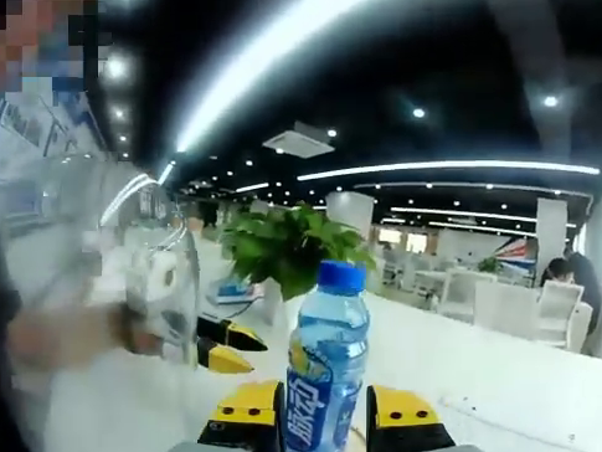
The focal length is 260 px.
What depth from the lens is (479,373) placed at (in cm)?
40.7

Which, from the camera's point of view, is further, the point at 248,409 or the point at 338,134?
the point at 338,134

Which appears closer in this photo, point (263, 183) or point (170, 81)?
point (170, 81)

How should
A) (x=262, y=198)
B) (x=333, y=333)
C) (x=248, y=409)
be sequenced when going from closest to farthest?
(x=248, y=409) → (x=333, y=333) → (x=262, y=198)

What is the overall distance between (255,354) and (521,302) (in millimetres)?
1395

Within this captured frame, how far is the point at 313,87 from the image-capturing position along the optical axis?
2.837 m

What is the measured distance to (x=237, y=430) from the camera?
0.200ft

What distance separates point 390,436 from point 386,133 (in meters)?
3.858

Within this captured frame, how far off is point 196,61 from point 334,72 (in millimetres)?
1579

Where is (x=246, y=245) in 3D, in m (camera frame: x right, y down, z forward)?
(-0.109, 0.037, 0.516)

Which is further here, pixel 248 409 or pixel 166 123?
pixel 166 123

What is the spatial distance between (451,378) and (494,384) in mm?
103

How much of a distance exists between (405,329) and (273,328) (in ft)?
1.338

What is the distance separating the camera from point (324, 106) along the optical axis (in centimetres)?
318.6

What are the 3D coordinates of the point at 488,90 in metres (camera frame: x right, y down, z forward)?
(1.850, -1.500, 1.935)

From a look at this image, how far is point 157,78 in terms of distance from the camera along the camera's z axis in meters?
2.695

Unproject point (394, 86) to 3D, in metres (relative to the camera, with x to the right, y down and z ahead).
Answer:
(0.967, -1.576, 2.478)

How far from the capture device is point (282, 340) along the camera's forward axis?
1.801 feet

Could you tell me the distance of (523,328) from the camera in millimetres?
945

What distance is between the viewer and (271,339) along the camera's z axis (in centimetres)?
54.8

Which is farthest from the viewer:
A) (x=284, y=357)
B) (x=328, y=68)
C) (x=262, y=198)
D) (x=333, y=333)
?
(x=262, y=198)

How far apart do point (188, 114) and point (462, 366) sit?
4395 millimetres

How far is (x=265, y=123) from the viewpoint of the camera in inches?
150.45
